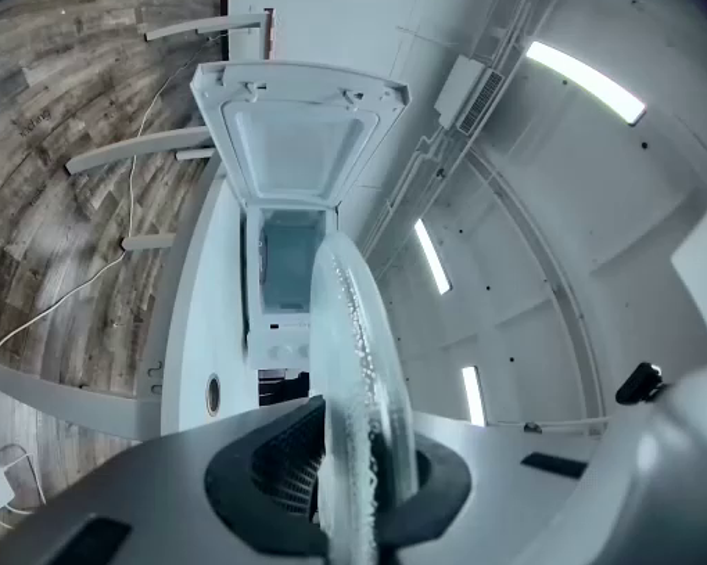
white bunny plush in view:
nope
can see the plate:
yep
z offset the spot at column 416, row 306 from the spot at column 381, row 405:
4.554 meters
